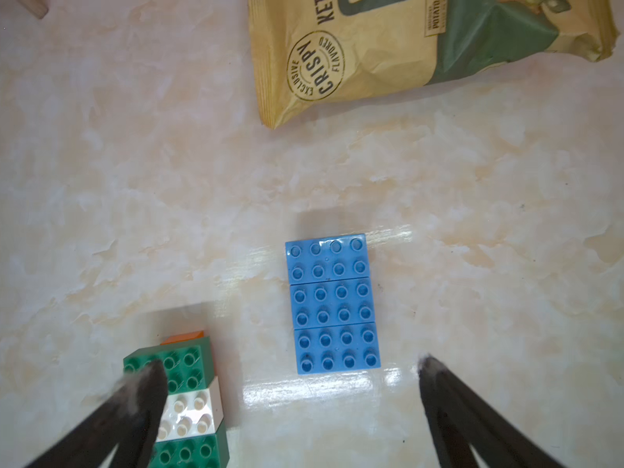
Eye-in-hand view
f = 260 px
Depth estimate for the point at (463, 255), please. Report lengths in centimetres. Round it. 25 centimetres
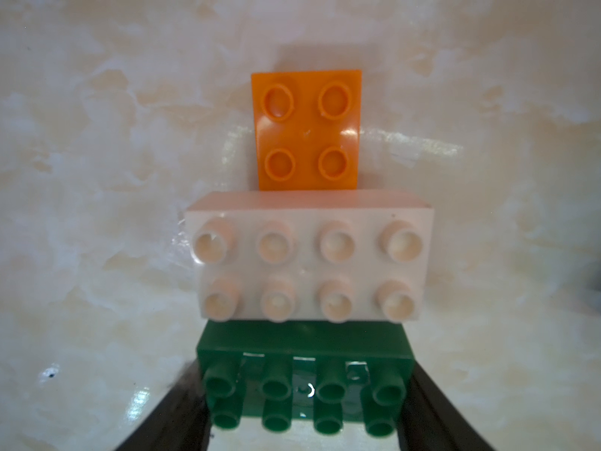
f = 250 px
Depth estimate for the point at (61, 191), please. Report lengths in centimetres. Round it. 10 centimetres
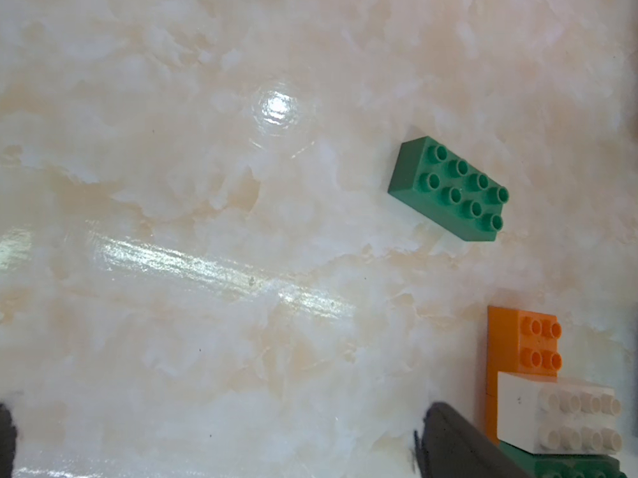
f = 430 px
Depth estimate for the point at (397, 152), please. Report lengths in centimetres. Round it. 26 centimetres
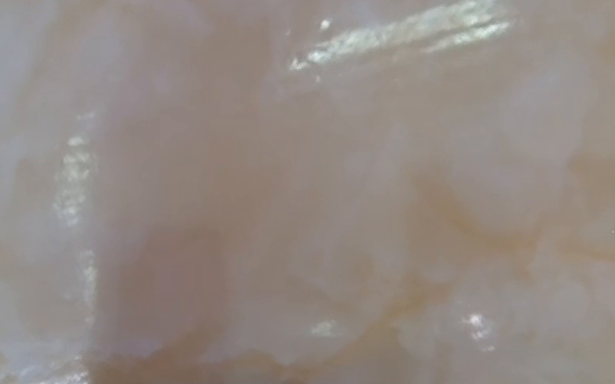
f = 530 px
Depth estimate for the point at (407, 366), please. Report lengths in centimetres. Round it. 10 centimetres
